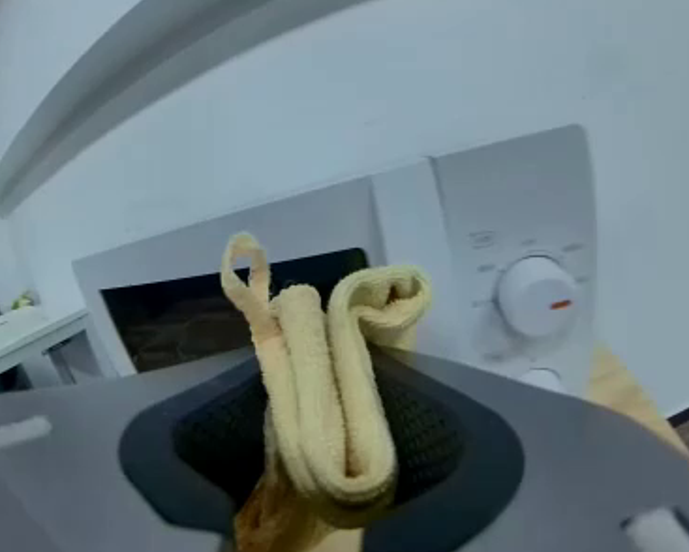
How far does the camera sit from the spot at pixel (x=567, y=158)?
4.4 in
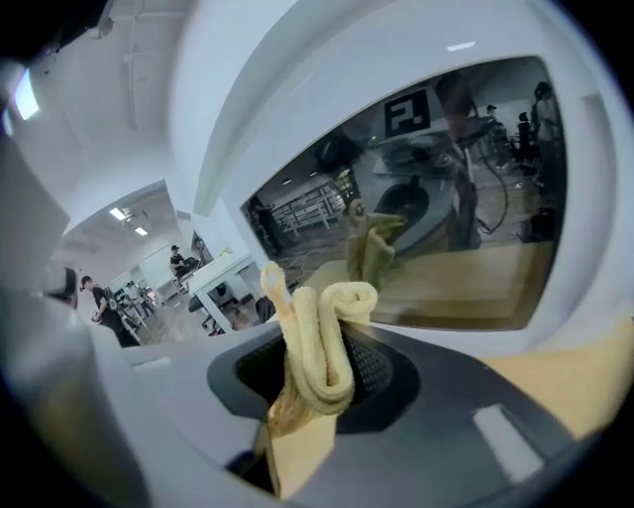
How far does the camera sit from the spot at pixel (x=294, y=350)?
2.7 in
